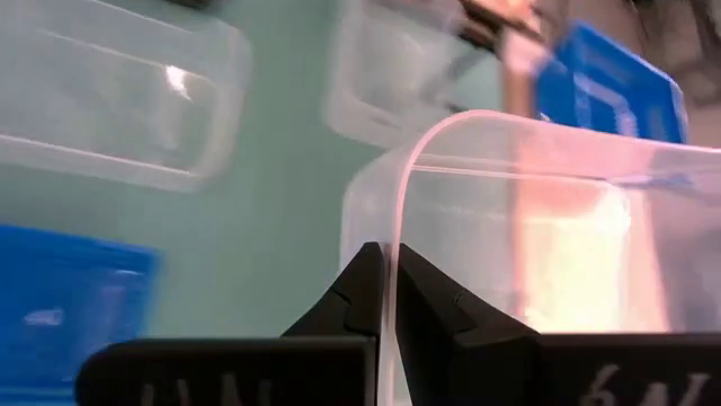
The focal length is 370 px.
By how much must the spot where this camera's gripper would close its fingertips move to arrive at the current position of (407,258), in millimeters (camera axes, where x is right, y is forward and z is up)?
(2, -17, 5)

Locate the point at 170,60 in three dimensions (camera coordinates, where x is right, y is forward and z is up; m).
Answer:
(-0.185, 0.358, 0.140)

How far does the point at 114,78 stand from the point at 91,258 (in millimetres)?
166

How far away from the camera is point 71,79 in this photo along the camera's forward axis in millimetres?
315

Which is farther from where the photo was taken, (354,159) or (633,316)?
(354,159)

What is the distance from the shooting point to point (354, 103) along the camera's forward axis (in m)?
0.44

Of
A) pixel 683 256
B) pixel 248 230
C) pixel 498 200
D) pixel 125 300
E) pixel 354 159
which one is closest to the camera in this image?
pixel 498 200

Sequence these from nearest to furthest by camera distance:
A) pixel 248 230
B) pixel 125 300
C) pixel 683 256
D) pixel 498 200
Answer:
pixel 498 200 < pixel 683 256 < pixel 125 300 < pixel 248 230

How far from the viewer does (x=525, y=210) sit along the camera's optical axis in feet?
0.62

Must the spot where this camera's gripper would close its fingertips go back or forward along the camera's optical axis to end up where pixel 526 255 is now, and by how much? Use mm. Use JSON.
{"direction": "forward", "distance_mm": 80}

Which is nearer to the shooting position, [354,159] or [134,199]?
[134,199]

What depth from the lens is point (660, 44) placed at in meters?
2.85

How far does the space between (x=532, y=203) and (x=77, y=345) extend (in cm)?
33.4

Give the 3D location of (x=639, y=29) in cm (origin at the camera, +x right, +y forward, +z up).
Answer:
(217.9, 281.6, 134.3)

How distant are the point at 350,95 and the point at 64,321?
35.0 cm

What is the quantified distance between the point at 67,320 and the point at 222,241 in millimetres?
127

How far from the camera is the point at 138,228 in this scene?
313 millimetres

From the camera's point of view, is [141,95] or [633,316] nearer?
[633,316]

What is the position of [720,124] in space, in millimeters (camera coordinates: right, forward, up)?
(2544, 2557, 551)

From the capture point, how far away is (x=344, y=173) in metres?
0.41

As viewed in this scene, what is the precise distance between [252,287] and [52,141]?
206 mm

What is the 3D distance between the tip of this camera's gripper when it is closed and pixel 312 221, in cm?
28.3

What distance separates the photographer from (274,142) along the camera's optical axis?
0.39 metres

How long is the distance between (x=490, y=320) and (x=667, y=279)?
226 millimetres

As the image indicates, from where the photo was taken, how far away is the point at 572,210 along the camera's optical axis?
0.654 ft

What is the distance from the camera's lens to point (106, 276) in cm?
29.3

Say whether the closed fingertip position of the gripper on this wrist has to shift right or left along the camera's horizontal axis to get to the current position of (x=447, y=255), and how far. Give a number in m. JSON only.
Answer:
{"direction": "right", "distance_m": 0.032}
